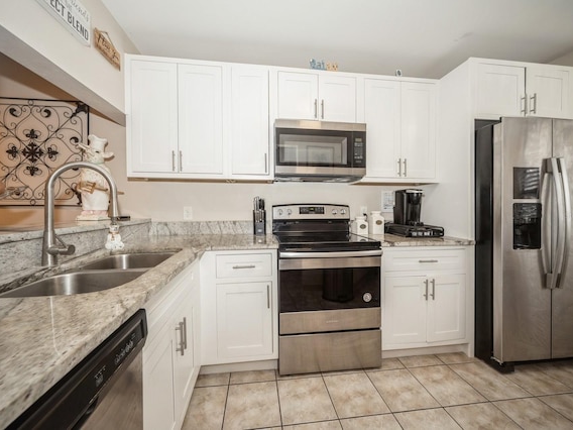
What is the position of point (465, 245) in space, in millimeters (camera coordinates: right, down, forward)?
(1430, 246, 1976)

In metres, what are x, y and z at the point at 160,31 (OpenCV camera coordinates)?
(-1.01, -1.47, 1.91)

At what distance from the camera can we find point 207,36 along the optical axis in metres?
1.96

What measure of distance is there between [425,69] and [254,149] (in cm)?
197

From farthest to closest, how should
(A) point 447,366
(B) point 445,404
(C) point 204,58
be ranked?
(C) point 204,58 → (A) point 447,366 → (B) point 445,404

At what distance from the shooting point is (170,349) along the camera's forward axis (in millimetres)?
1087

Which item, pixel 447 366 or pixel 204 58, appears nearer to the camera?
pixel 447 366

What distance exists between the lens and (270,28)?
6.20 feet

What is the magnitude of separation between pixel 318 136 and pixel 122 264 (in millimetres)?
1630

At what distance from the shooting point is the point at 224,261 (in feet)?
5.55

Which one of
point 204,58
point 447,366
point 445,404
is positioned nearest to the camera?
point 445,404

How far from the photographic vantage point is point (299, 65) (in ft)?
7.80

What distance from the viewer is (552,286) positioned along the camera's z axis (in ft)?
5.84

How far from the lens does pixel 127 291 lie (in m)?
0.76

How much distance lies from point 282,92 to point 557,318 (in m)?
2.68

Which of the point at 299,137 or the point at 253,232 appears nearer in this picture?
the point at 299,137

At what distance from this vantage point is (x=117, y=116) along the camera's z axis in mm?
1875

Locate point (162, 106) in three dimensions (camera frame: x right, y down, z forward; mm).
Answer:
(-990, -865, 1899)

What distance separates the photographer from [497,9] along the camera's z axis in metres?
1.77

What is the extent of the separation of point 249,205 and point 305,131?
873mm

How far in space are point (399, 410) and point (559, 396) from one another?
105 cm

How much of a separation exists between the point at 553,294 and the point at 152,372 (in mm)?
2582
